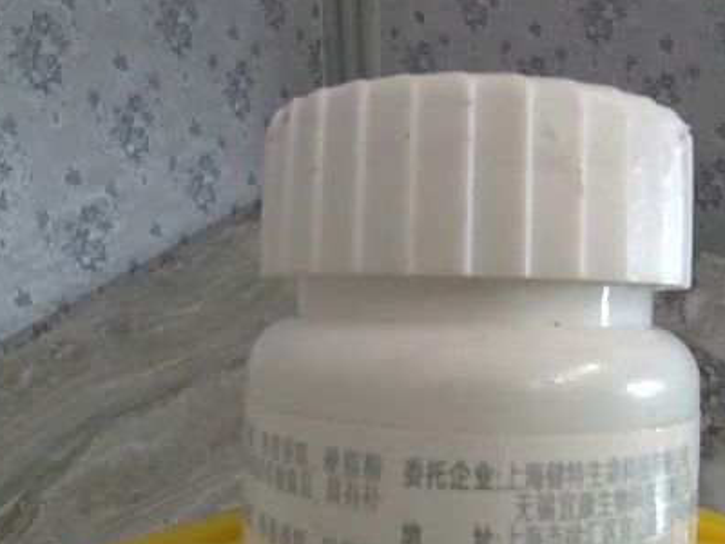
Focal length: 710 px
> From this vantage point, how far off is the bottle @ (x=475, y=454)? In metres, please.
0.049 m from the camera.
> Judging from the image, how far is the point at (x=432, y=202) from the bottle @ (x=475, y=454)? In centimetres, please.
It's about 1.8 cm.
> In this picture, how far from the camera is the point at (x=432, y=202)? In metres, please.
About 0.052 m.
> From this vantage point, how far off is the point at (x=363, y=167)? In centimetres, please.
About 5.4 cm.
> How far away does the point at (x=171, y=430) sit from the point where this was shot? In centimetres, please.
Approximately 39.7 cm.
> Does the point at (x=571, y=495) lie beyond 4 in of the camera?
No.
